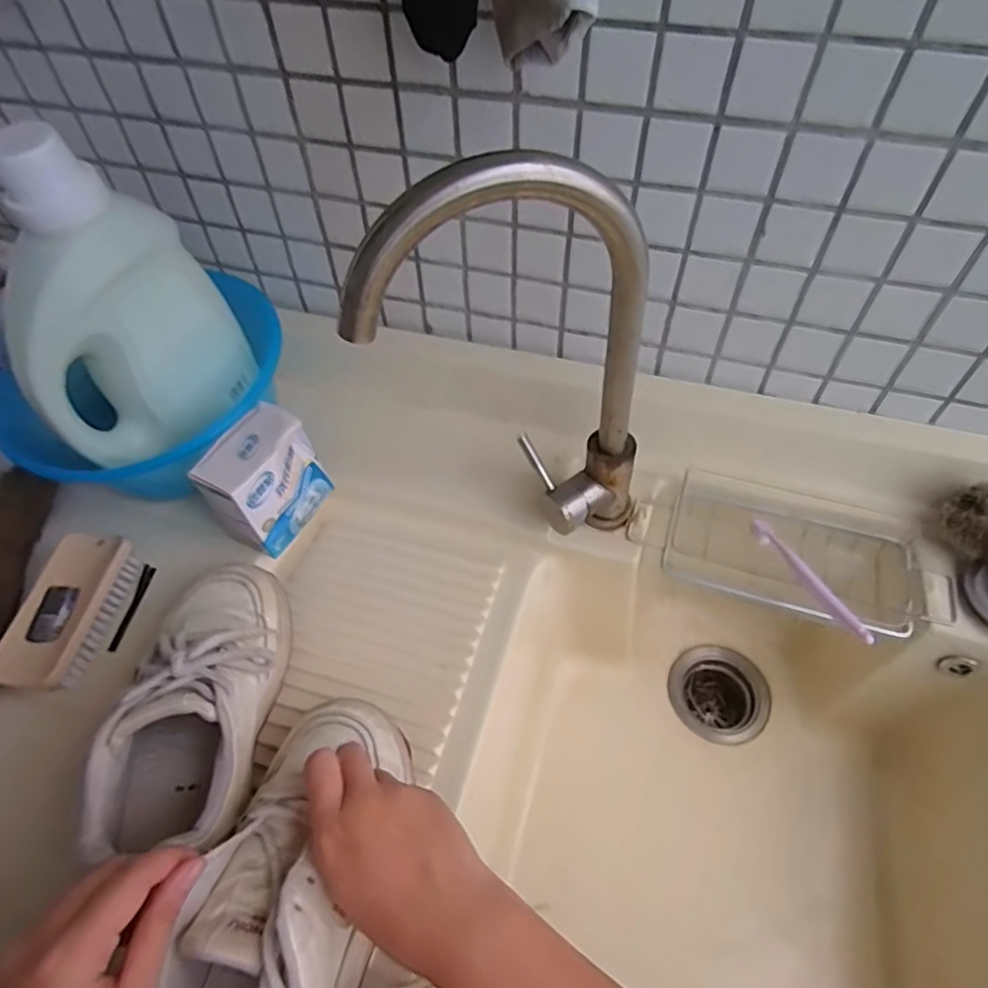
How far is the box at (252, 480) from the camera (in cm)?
52.9
